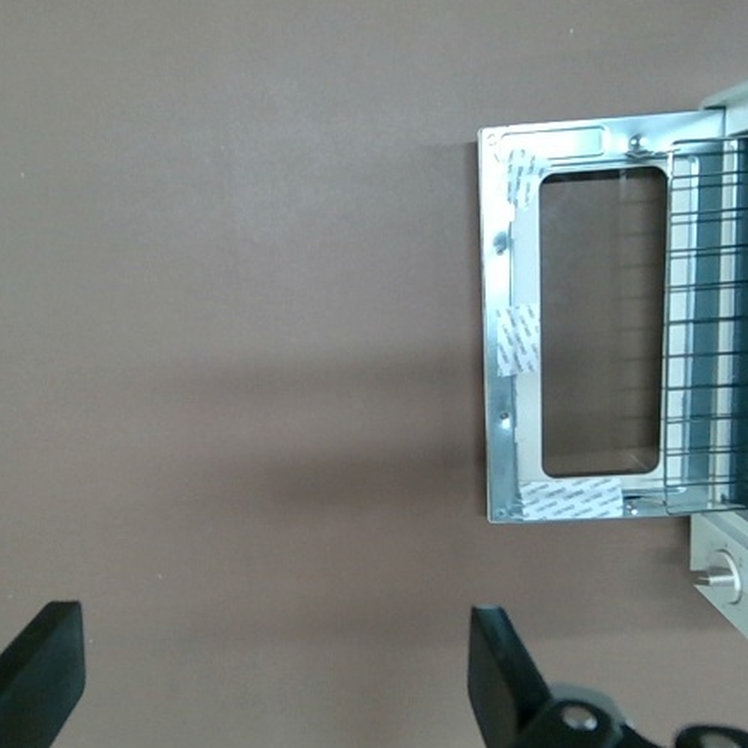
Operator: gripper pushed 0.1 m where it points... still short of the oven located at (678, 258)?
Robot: Yes.
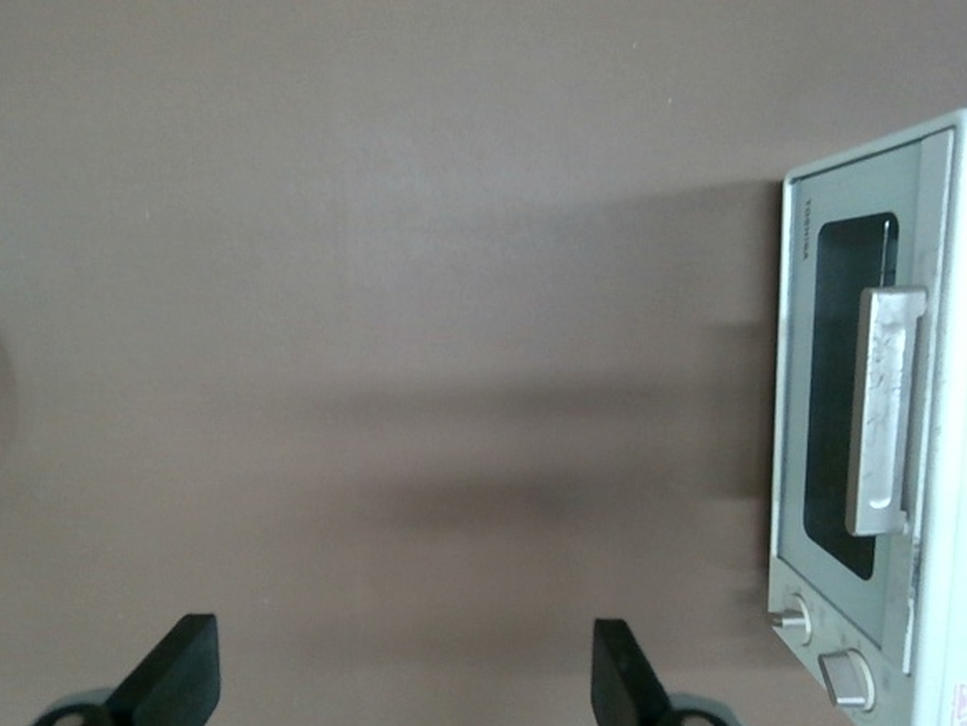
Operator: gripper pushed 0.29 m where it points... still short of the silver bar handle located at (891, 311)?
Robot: No.
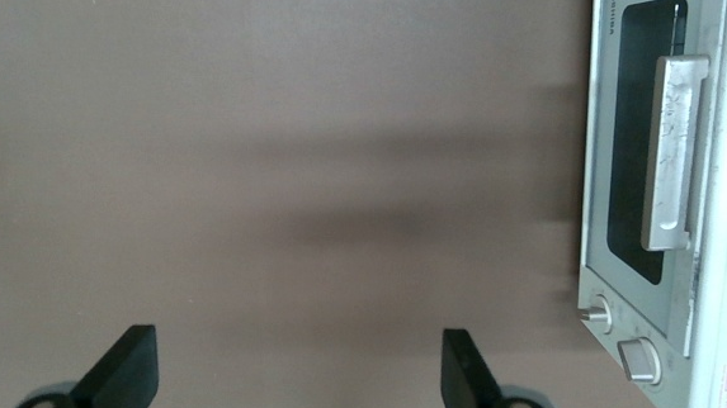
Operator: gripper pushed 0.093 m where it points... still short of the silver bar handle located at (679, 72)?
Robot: Yes.
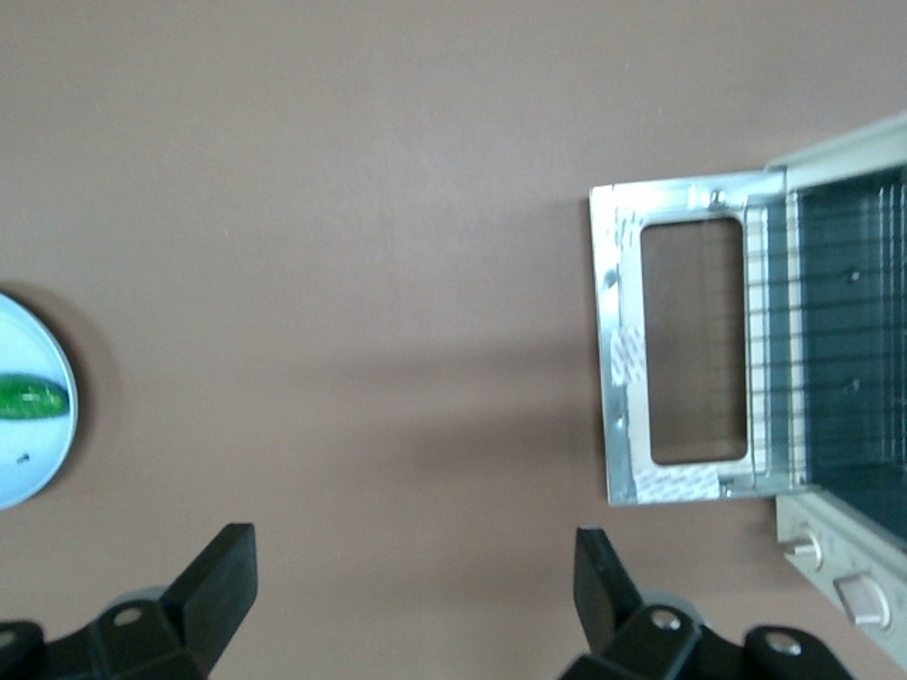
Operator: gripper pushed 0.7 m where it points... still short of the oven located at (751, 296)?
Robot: No.
